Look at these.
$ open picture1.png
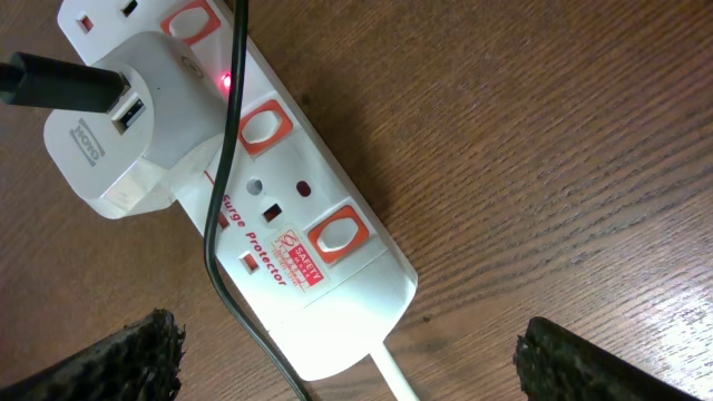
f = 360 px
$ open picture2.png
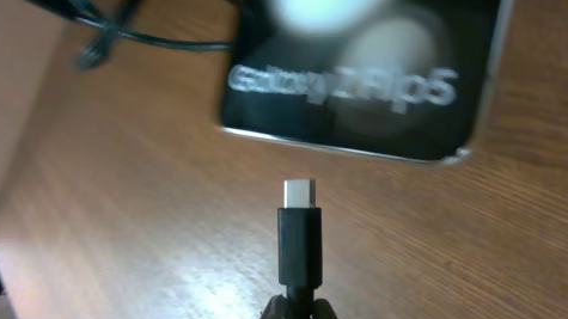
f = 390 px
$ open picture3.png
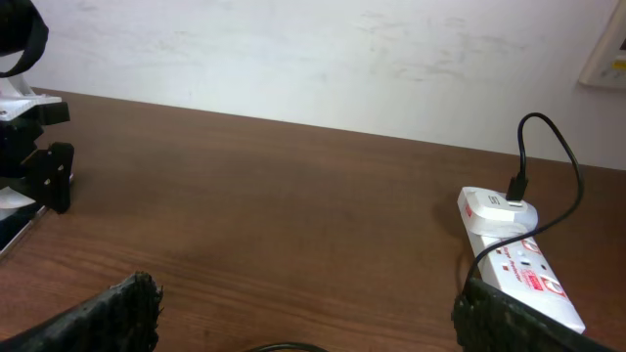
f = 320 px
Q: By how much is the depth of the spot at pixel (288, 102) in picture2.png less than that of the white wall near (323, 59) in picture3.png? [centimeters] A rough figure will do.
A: 49 cm
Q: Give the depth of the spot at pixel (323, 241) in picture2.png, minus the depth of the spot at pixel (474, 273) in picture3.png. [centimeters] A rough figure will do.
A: -10 cm
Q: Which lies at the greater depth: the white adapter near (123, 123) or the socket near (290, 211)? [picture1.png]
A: the socket
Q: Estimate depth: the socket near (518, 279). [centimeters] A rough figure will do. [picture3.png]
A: 29 cm
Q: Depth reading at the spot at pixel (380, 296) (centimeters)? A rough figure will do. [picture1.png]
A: 15 cm
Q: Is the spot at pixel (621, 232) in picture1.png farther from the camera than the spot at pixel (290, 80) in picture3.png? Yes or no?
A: no
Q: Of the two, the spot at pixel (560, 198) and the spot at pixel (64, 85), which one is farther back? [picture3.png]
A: the spot at pixel (64, 85)
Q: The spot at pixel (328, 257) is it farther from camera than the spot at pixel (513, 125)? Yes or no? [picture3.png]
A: no
